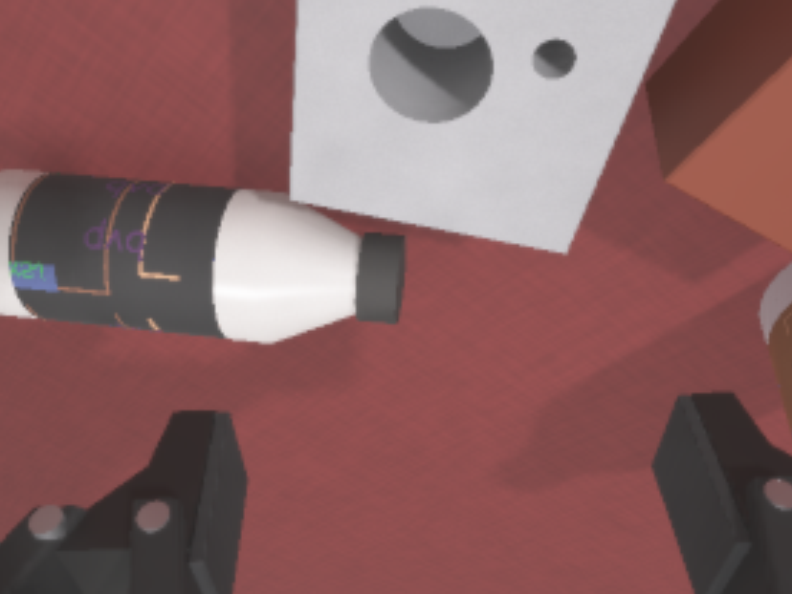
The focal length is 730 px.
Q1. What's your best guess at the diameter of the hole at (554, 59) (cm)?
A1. 1.0

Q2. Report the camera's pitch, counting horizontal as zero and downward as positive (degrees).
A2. 43

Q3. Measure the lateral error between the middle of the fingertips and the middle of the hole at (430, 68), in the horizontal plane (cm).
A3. 2.5

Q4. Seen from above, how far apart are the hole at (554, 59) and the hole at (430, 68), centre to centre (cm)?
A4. 2.8

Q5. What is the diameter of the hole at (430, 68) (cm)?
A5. 2.9

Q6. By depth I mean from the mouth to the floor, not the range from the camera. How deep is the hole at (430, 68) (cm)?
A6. 3.9

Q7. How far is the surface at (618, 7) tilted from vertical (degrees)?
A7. 90

